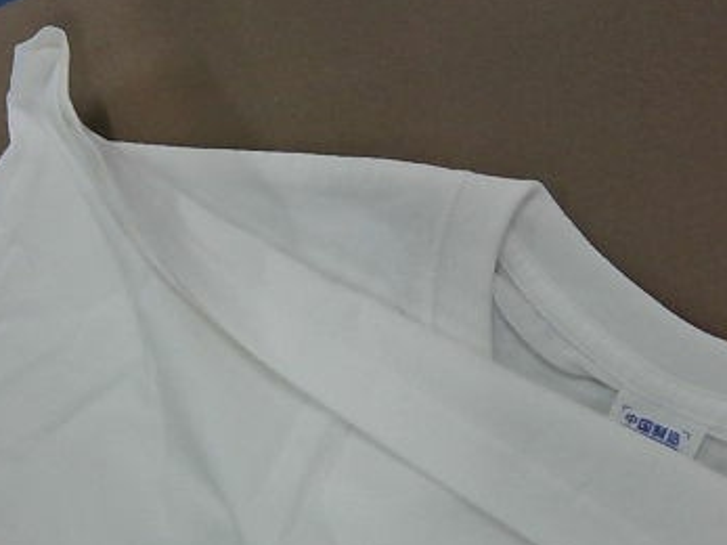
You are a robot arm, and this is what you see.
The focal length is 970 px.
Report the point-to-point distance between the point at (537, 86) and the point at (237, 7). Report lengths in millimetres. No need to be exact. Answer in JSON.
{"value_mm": 112}

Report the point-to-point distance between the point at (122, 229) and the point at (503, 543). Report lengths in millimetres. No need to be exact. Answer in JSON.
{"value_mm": 179}

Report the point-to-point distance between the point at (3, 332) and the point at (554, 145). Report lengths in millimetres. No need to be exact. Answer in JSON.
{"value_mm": 223}

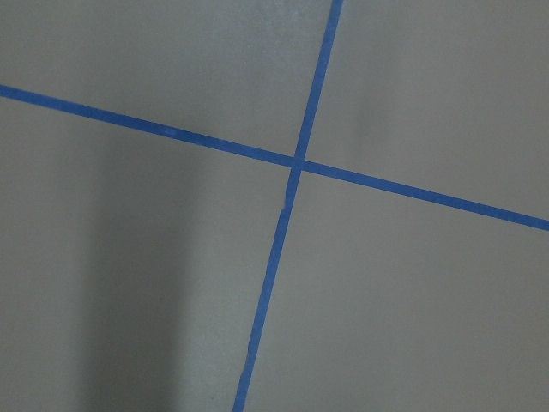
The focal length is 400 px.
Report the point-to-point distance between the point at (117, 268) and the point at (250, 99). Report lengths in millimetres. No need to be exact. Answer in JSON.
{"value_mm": 196}

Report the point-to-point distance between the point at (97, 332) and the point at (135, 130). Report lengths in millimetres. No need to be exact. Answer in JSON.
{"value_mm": 186}

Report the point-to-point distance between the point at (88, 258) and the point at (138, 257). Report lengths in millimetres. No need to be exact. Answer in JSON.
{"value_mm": 44}

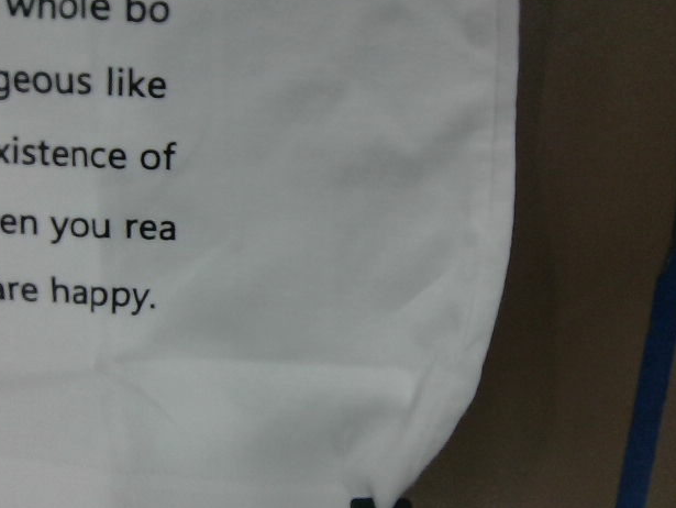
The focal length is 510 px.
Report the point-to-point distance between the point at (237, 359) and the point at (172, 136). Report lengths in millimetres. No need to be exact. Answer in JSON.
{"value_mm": 75}

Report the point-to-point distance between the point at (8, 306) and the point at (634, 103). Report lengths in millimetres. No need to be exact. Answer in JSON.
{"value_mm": 213}

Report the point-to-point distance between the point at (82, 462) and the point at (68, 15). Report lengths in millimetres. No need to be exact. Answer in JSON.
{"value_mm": 147}

